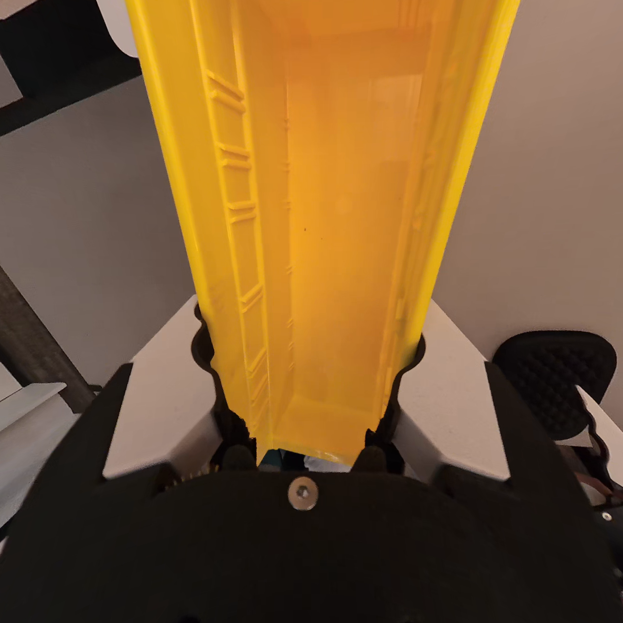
1. Which one's further back, pixel (67, 226) or the long yellow bin at (337, 218)?
[a] the long yellow bin at (337, 218)
[b] pixel (67, 226)
[b]
2. What's the range from the camera to pixel (43, 273)?
[a] 201 mm
[b] 485 mm
[c] 313 mm
[b]
3. Pixel (570, 299) and the long yellow bin at (337, 218): distance?
[a] 448 mm
[b] 627 mm
[c] 319 mm
[d] 879 mm
[c]
4. Is it pixel (109, 449) or pixel (508, 161) that's closer to the camera?
[a] pixel (109, 449)
[b] pixel (508, 161)
[a]
5. Tell me the distance between the camera and pixel (231, 84).
[a] 77 mm
[b] 245 mm
[c] 114 mm
[d] 167 mm
[c]
6. Of the two, pixel (26, 448) and pixel (570, 299), which is closest to the camera?
[a] pixel (570, 299)
[b] pixel (26, 448)
[a]
7. Could you work out the distance between pixel (67, 226) and pixel (26, 448)?
[a] 1414 mm
[b] 2571 mm
[c] 4673 mm
[d] 778 mm
[b]
